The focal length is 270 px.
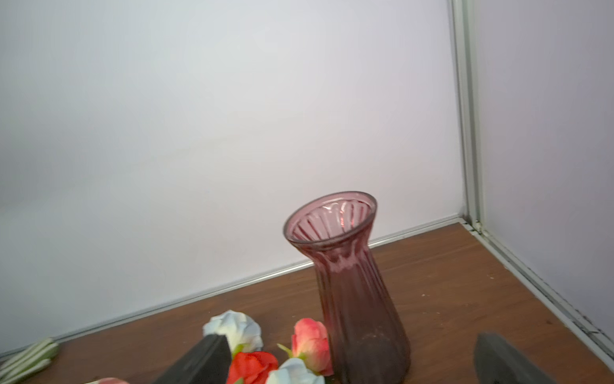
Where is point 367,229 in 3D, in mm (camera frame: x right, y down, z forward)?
(61, 34, 252)

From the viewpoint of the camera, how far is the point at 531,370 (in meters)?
0.064

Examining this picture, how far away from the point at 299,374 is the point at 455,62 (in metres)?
0.518

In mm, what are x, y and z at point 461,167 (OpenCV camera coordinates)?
(320, -47, 514)

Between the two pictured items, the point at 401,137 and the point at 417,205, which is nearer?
the point at 401,137

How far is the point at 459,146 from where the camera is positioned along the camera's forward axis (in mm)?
502

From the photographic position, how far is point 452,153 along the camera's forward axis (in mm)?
507

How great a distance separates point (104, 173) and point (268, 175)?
0.313 meters

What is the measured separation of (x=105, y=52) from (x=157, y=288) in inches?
17.79

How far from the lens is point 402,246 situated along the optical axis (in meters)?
0.555

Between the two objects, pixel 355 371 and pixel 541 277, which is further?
pixel 541 277

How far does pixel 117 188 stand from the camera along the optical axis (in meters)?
0.576

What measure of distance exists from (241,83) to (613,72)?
49.4cm

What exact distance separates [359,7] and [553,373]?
54.3 cm

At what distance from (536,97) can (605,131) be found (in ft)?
0.337

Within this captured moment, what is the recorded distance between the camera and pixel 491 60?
1.290 ft

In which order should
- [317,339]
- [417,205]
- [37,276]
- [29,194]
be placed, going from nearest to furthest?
[317,339], [417,205], [29,194], [37,276]

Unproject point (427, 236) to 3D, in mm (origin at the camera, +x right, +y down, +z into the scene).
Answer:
(268, 91, 557)

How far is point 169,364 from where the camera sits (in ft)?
1.664

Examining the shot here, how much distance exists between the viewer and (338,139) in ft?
1.690

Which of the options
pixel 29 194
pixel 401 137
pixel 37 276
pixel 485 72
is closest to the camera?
pixel 485 72

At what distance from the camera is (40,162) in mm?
567
